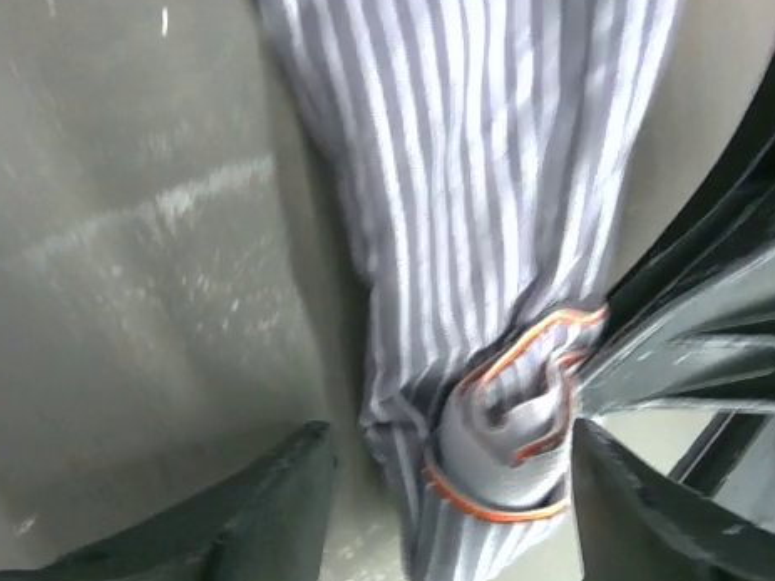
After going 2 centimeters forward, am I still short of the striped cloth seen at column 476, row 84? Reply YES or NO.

YES

